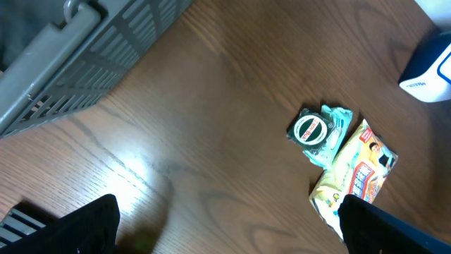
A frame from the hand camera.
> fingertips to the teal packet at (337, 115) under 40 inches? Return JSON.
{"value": true}
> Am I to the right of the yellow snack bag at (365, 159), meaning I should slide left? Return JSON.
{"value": false}
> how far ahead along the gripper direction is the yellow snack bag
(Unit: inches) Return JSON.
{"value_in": 11.6}
